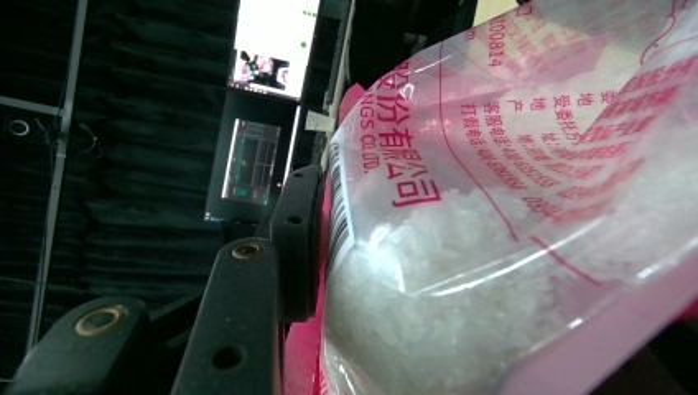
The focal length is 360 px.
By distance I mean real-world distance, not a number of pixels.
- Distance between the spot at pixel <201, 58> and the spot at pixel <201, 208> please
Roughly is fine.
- 84 cm.
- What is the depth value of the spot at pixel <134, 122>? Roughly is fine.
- 197 cm.
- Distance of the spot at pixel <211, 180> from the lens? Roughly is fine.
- 167 cm.
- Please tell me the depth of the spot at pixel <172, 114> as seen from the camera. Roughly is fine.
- 198 cm.
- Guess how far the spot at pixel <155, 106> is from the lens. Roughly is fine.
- 197 cm.
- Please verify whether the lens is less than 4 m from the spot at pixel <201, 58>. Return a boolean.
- True
